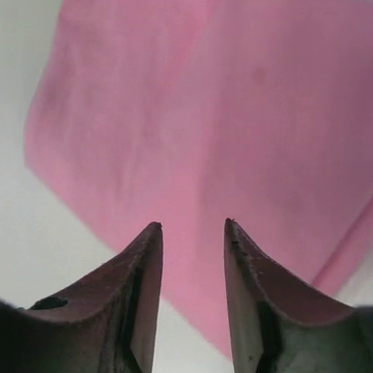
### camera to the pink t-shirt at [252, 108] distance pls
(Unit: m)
0.226 m.

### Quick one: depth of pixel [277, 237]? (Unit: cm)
22.4 cm.

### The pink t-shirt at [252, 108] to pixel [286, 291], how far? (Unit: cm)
16.1 cm.

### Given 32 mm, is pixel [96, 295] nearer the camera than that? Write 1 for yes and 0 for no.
0

